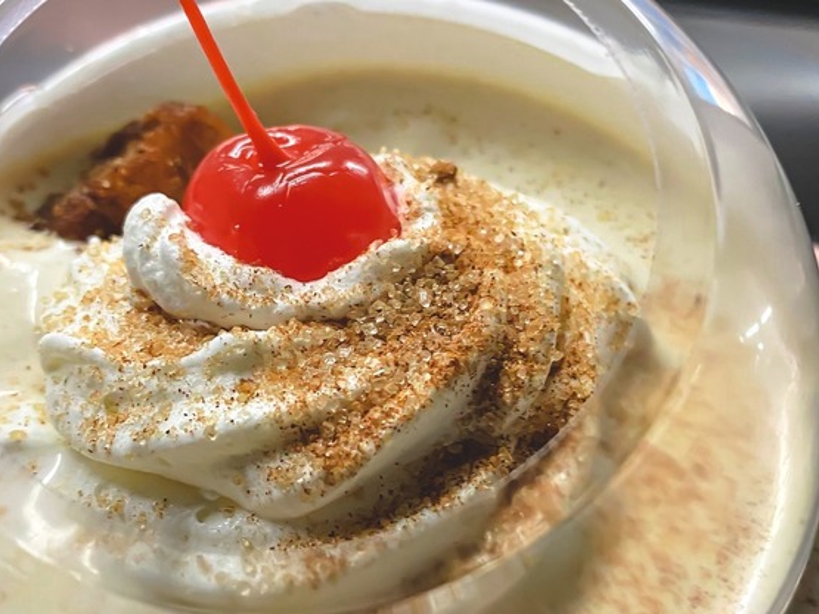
Tell me if the whipped cream swirl seen at (341, 368) would slide into a 8 cm opening without touching the sides. -> Yes
distance from the whipped cream swirl seen at (341, 368) to the fried churro chunk seen at (135, 170), in centimetres? No need to be exact. Number only. -> 4
Depth to the whipped cream swirl seen at (341, 368), please. Measure in centimetres. No need to be exact. Number only. -> 14
